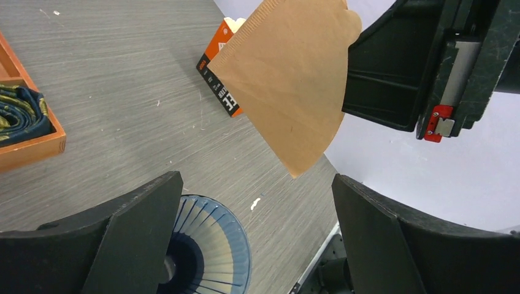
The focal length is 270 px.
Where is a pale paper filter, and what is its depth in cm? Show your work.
Pixel: (278, 65)
Opposite edges: (247, 114), (360, 28)
Apparent span = √((360 - 247)² + (114 - 28)²) = 142 px
Actual span ≈ 10.0 cm
Distance from the camera = focal length × actual span / apparent span = 270 × 10.0 / 142 = 19.0 cm
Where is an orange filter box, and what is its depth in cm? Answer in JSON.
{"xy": [230, 26], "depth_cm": 46.6}
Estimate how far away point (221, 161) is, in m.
0.484
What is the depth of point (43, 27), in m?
0.403
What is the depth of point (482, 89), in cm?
11.3
